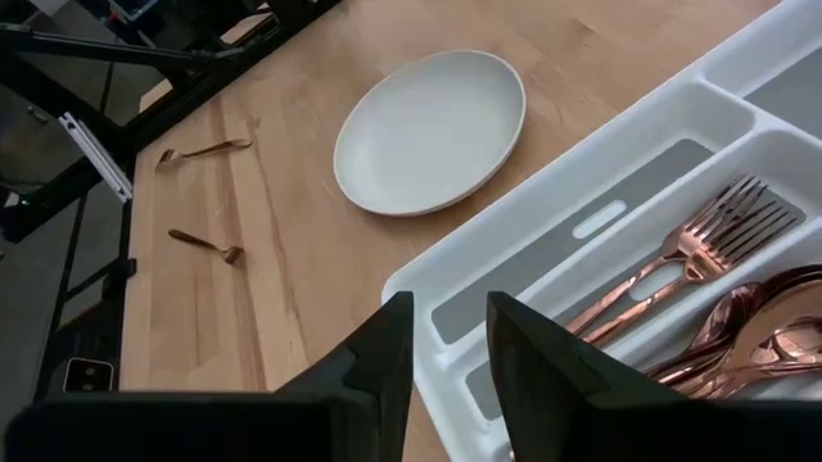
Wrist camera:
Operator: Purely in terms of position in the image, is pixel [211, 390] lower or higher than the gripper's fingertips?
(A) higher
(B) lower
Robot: (B)
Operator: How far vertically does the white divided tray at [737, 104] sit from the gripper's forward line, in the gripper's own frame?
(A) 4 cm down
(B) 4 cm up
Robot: (B)
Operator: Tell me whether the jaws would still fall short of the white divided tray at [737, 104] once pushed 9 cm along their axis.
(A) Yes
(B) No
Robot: (A)
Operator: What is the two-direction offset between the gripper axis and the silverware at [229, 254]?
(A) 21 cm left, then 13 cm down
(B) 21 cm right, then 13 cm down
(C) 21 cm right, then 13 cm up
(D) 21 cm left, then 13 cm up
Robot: (A)
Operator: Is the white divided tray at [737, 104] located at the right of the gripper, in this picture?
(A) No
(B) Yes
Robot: (B)
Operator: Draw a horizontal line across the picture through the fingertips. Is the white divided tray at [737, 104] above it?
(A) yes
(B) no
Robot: (A)
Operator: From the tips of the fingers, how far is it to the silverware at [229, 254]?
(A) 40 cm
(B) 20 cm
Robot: (A)
